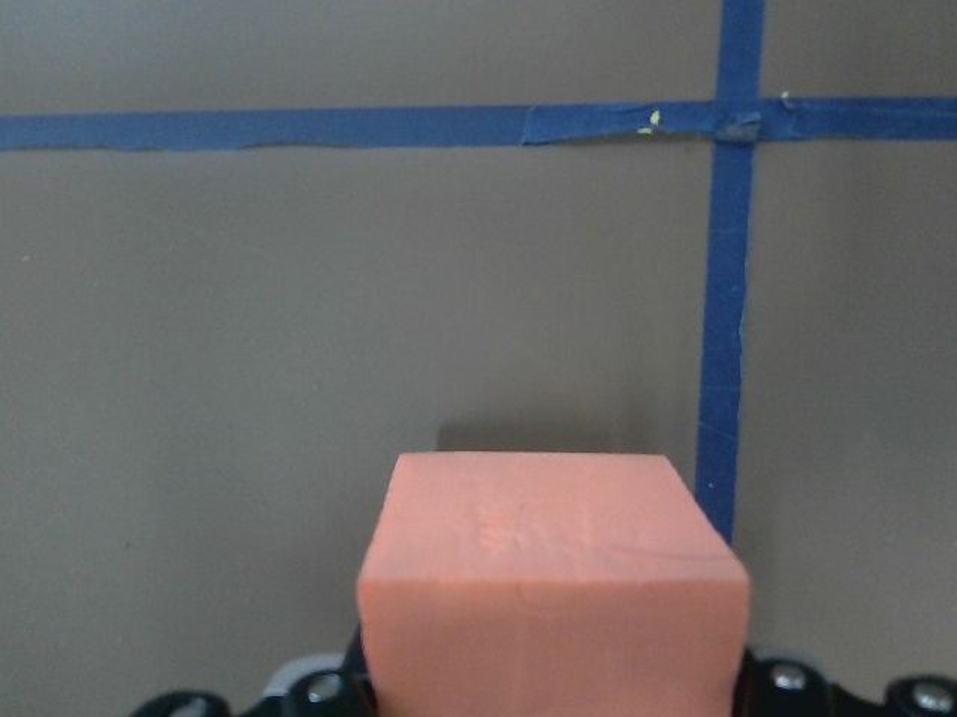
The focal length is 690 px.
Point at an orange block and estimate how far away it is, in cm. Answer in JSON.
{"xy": [536, 583], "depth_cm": 11.4}
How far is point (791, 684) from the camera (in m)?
0.106
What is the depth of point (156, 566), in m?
0.192
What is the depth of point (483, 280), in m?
0.177
